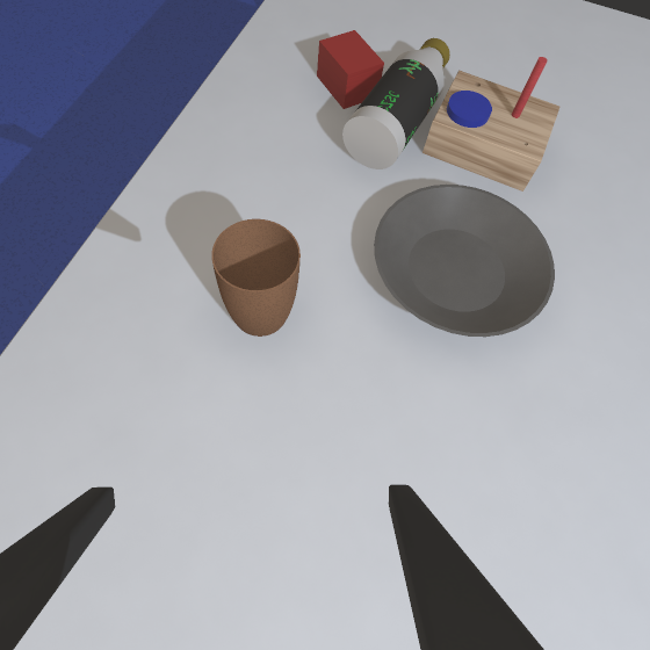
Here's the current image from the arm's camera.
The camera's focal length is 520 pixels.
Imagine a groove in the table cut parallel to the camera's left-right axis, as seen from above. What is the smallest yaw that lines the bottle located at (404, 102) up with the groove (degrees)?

61 deg

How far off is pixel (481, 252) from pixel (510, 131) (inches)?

4.5 in

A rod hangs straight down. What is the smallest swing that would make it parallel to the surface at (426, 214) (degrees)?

53 deg

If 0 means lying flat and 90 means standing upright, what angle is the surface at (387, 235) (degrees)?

38 deg

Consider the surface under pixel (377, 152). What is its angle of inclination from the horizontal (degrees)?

90 deg

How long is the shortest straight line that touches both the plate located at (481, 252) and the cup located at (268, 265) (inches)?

2.6 in

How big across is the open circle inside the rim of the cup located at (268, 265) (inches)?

2.1 in

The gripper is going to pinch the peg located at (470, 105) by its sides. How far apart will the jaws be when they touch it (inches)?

1.5 in

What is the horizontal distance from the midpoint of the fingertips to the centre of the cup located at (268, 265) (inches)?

6.7 in

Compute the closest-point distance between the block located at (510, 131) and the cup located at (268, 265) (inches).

7.8 in

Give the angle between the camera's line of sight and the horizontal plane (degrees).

63 deg

